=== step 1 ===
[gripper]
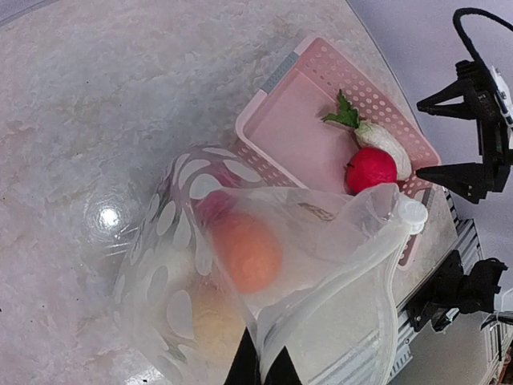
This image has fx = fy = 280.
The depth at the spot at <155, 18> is 356 millimetres.
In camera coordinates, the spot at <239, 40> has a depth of 398 millimetres.
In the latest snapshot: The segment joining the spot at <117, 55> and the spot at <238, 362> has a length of 401 millimetres.
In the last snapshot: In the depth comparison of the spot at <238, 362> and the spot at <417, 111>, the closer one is the spot at <238, 362>.
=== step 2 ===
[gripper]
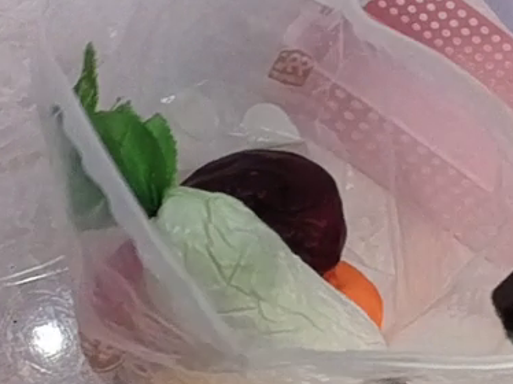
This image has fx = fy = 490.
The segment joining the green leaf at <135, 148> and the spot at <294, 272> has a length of 63 millimetres.
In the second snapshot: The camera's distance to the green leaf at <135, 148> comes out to 145 millimetres.
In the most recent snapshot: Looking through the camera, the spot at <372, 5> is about 489 millimetres away.
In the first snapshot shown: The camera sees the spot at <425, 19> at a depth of 443 millimetres.
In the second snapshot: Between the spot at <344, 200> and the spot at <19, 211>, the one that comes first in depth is the spot at <19, 211>.
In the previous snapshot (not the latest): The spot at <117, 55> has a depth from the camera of 329 millimetres.
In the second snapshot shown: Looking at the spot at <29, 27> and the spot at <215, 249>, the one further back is the spot at <29, 27>.
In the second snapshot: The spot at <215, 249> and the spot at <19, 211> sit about 239 millimetres from each other.
